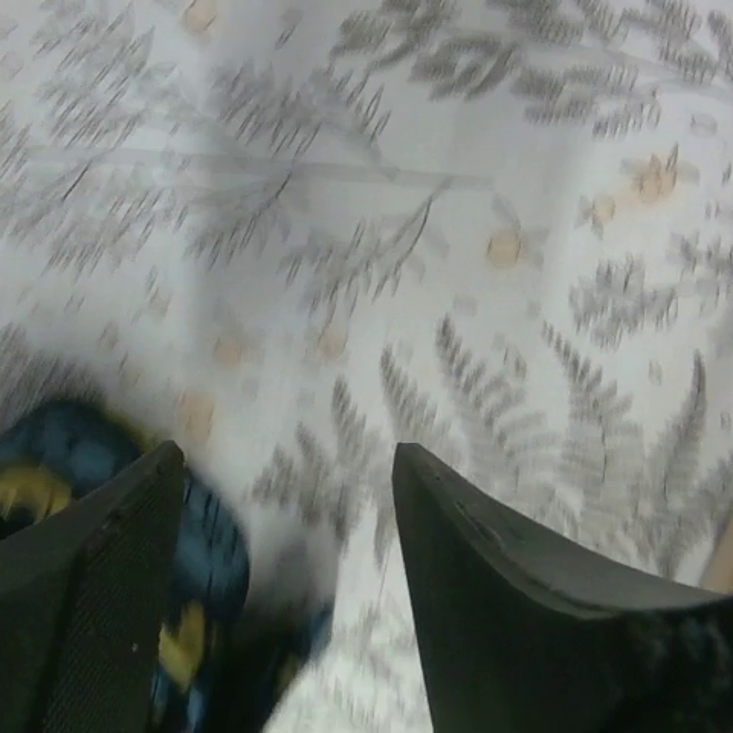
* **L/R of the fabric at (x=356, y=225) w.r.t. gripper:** right
